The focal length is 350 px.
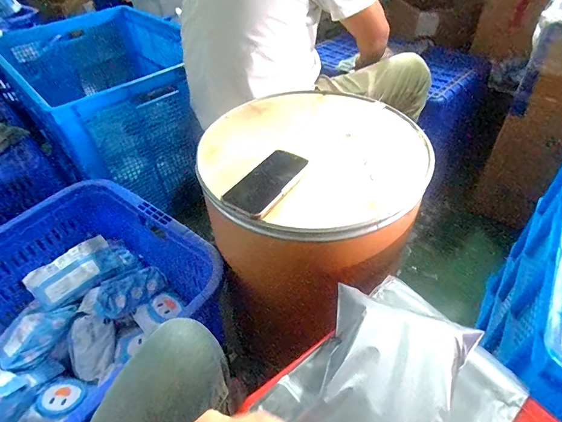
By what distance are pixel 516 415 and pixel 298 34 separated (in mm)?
886

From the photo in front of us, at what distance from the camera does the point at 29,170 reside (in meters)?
1.124

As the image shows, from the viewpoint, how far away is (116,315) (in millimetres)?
887

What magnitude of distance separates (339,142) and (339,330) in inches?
14.42

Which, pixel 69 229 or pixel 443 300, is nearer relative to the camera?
pixel 69 229

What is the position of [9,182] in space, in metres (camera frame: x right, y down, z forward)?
(-0.861, -0.089, 1.116)

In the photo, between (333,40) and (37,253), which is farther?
(333,40)

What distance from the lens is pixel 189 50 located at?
37.33 inches

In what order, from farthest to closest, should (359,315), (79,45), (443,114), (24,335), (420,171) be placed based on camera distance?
(79,45) → (443,114) → (24,335) → (420,171) → (359,315)

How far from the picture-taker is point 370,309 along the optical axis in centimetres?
37.1

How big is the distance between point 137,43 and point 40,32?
42.4 cm

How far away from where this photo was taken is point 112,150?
1.188 m

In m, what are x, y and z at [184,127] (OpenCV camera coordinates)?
(-0.341, -0.294, 1.237)

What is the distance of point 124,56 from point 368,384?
2.051m

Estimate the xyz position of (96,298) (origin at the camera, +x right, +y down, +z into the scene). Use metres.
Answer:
(-0.461, 0.218, 0.878)

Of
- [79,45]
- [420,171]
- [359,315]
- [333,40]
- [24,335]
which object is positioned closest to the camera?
[359,315]

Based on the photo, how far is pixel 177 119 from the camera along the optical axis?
1216 mm

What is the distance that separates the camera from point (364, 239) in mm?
576

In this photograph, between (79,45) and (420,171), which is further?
(79,45)

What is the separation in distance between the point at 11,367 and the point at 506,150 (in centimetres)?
146.5

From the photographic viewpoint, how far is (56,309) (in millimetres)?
864

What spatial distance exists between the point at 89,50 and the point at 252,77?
56.64 inches

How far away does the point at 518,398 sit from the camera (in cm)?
37.0
